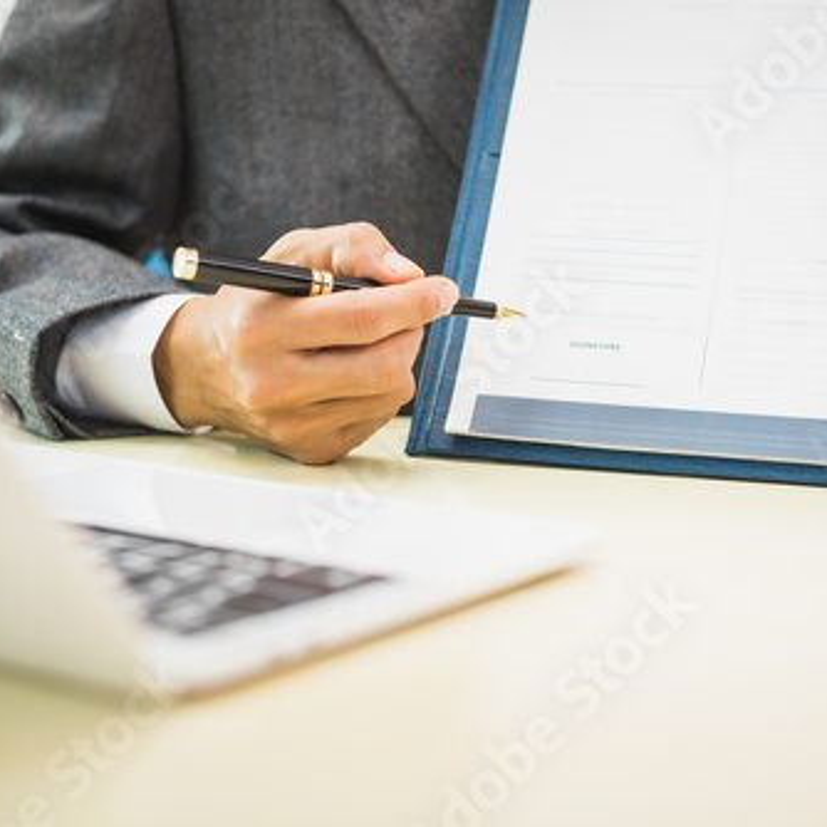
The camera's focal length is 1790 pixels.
the depth at the laptop keyboard? No need to be exact.
52 cm
Estimate the real-world distance between the laptop keyboard seen at (211,580) and the black pen seen at (298,281). No need to be exact.
24 cm
Tell me whether the black pen seen at (298,281) is closer to the camera than the spot at (323,120).
Yes
